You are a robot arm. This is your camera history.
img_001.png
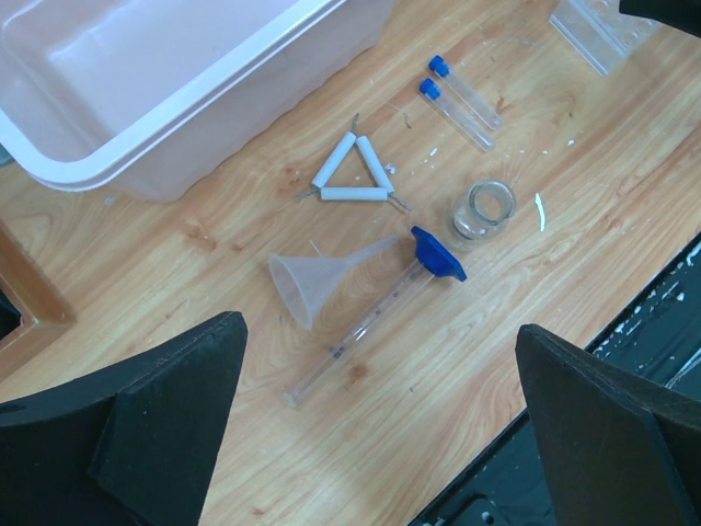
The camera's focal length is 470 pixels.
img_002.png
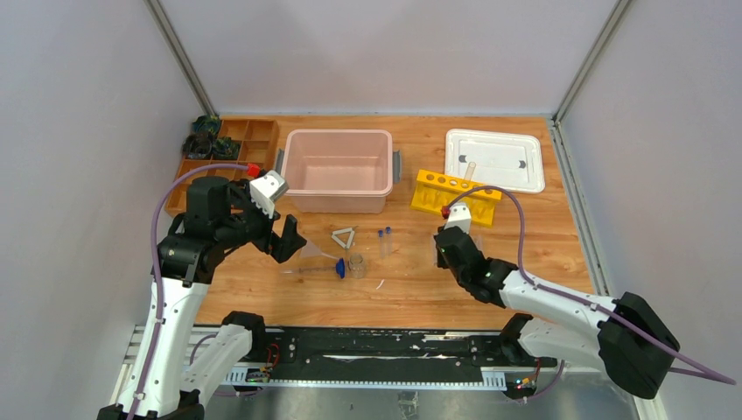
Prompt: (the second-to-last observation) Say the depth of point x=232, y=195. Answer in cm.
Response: 40.1 centimeters

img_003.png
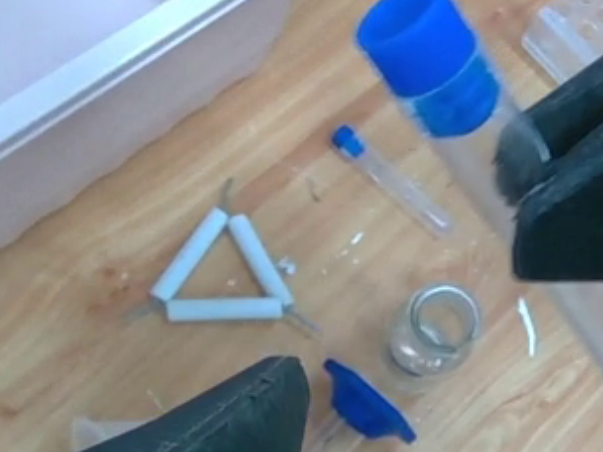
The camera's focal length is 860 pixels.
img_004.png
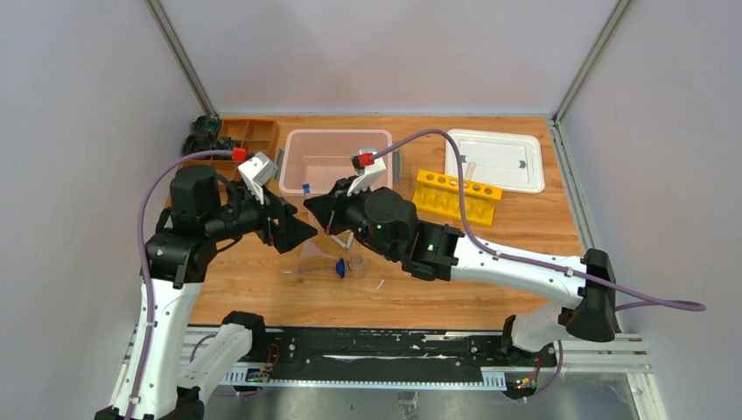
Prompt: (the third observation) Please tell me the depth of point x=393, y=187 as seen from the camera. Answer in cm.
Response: 49.0 centimeters

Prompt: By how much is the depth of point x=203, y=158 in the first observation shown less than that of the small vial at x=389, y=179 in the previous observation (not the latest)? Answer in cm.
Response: 13.5 centimeters

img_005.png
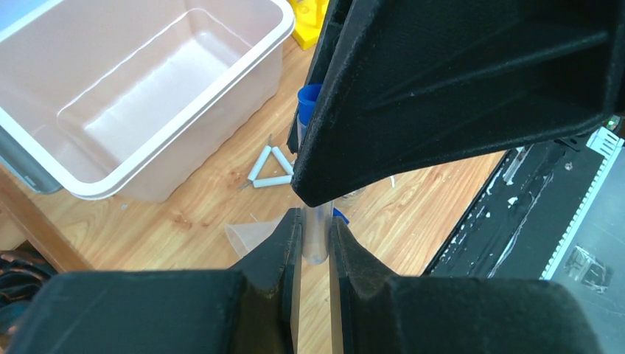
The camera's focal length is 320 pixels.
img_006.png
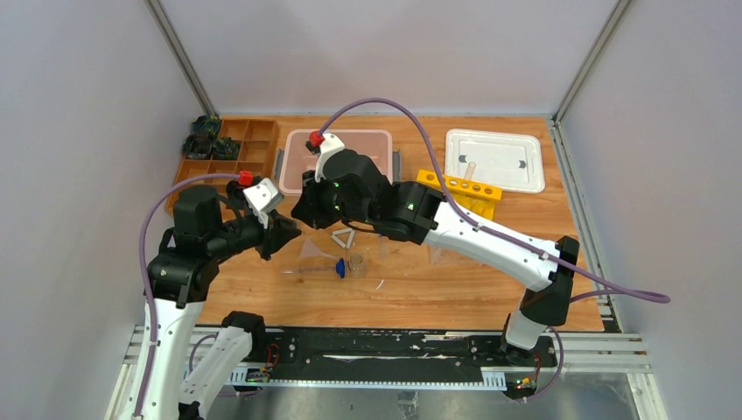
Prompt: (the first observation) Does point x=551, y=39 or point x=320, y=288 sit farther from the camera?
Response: point x=551, y=39

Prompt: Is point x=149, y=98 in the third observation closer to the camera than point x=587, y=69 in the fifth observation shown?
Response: nope

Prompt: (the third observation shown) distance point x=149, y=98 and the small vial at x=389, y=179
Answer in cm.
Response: 14.2 centimeters

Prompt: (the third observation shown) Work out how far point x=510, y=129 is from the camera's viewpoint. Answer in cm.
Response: 11.1 centimeters

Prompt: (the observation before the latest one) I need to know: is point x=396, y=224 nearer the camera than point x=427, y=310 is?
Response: nope

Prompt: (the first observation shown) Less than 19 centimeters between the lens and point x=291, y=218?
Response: nope

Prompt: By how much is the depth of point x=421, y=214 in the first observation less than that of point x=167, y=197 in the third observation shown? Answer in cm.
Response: 7.6 centimeters

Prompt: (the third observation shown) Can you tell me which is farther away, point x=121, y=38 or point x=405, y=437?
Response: point x=405, y=437

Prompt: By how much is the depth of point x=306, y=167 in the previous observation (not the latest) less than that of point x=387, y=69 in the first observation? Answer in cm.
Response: 32.9 centimeters

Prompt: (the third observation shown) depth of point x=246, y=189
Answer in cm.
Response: 48.3 centimeters

